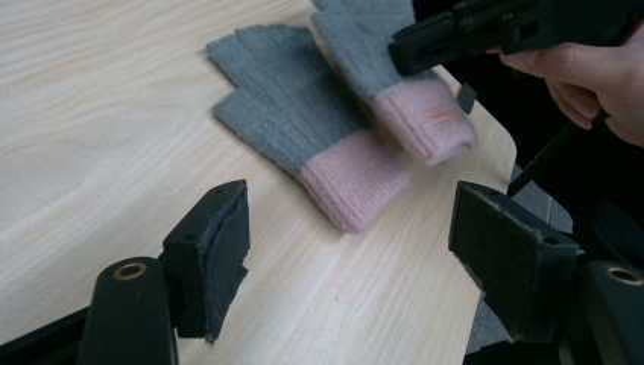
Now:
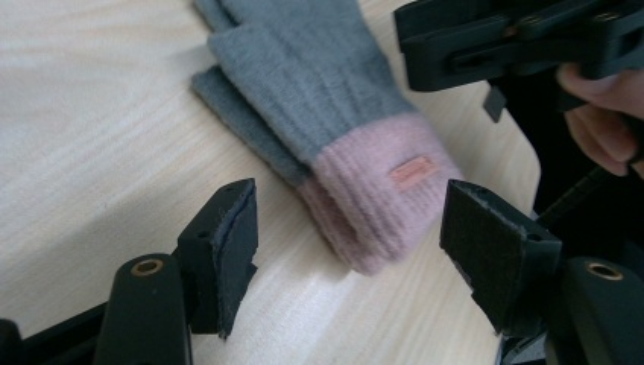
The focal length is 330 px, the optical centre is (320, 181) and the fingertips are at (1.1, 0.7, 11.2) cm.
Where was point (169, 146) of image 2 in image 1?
[203, 156]
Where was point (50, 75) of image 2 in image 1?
[125, 118]
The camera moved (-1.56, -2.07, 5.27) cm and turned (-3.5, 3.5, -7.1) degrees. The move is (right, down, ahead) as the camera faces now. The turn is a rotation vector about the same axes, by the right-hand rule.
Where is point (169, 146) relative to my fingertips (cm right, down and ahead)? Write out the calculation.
Match in image 1: (203, 156)
Lens distortion: small
Corrected for the turn = (203, 156) rotated by (3.5, -3.5, 7.1) degrees = (184, 119)
Parallax in y = 119 - 146 = -27 px
Pixels from centre = 119 - 181 = -62 px
Depth = (focal length * move down - pixels from centre * move ahead) / parallax = (330 * (-2.07) - (-62) * 5.27) / (-27) = (-683.1 - (-326.74)) / (-27) = -356.36 / (-27) = 13.2 cm
Right of the camera = (x - centre x) * depth / focal length = (169 - 320) * 13.2 / 330 = -6.0 cm
Down from the camera = (y - centre y) * depth / focal length = (146 - 181) * 13.2 / 330 = -1.4 cm
From the fingertips = (right, down, depth) - fingertips = (-6.0, -1.4, 13.2) - (1.1, 0.7, 11.2) = (-7.1, -2.1, 2.0) cm
Between the fingers? no
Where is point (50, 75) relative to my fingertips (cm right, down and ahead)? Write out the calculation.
Match in image 1: (125, 118)
Lens distortion: small
Corrected for the turn = (125, 118) rotated by (3.5, -3.5, 7.1) degrees = (105, 68)
Parallax in x = 105 - 50 = 55 px
Pixels from centre = 105 - 320 = -215 px
Depth = (focal length * move right - pixels from centre * move ahead) / parallax = (330 * (-1.56) - (-215) * 5.27) / 55 = (-514.8 - (-1133.05)) / 55 = 618.25 / 55 = 11.2 cm
Right of the camera ~ -9.3 cm
Down from the camera ~ -3.7 cm
From the fingertips = (right, down, depth) - fingertips = (-9.3, -3.7, 11.2) - (1.1, 0.7, 11.2) = (-10.4, -4.4, 0.0) cm
Between the fingers? no
